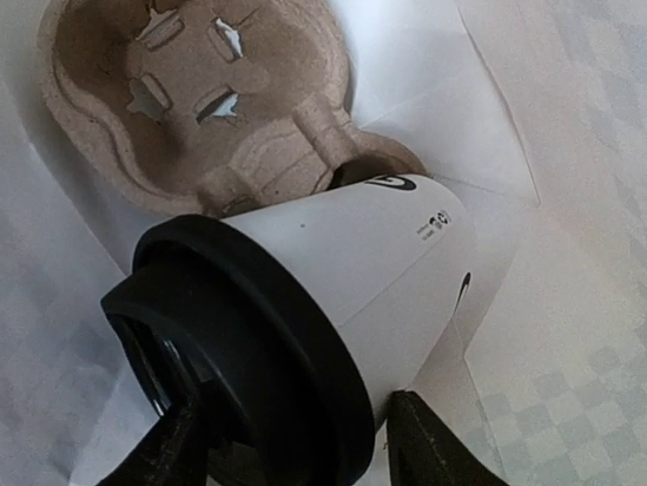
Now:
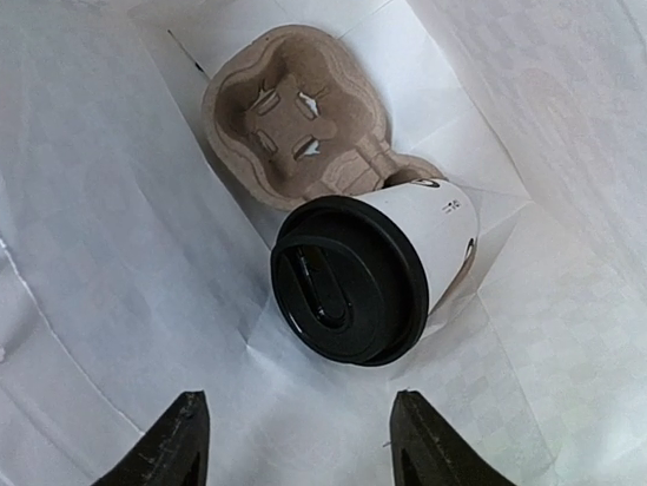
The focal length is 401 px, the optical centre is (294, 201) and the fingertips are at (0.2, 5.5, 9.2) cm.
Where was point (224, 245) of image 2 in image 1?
[35, 299]
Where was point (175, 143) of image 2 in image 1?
out of view
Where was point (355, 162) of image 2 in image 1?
[289, 139]
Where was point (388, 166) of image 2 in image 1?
[343, 149]
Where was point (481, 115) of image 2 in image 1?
[489, 76]
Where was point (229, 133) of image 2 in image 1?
[79, 81]
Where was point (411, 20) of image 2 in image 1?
out of view
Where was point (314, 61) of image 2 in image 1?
out of view
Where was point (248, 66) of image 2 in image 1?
out of view
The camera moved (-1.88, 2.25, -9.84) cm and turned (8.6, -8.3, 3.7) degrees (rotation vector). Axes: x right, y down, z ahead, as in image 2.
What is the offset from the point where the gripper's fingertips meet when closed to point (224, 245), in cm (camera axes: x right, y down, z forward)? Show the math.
Same point in image 1: (35, 299)
Lens distortion: significant, but it mostly cancels in the depth
Corrected for the turn = (35, 299) rotated by (-8.6, 8.3, -3.7) degrees = (109, 370)
Disparity in y = 370 - 245 = 125 px
Pixels from centre = 370 - 201 = 169 px
Depth = (focal length * move down - pixels from centre * move ahead) / disparity = (401 * 2.25 - 169 * (-9.84)) / 125 = (902.25 - (-1662.96)) / 125 = 2565.21 / 125 = 20.5 cm
Right of the camera = (x - centre x) * depth / focal length = (224 - 294) * 20.5 / 401 = -3.6 cm
Down from the camera = (y - centre y) * depth / focal length = (245 - 201) * 20.5 / 401 = 2.2 cm
From the fingertips = (right, down, depth) - fingertips = (-3.6, 2.2, 20.5) - (0.2, 5.5, 9.2) = (-3.8, -3.3, 11.3) cm
If I closed now, would that point be between the fingertips? no
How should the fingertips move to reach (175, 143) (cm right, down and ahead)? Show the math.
Same point in image 1: out of view, so can't triangulate
Depth: about 20.2 cm
Right of the camera: about -6.3 cm
Down from the camera: about -3.0 cm
From the fingertips = (right, down, depth) - fingertips = (-6.3, -3.0, 20.2) - (0.2, 5.5, 9.2) = (-6.5, -8.5, 11.0) cm
If I closed now, would that point be between the fingertips? no
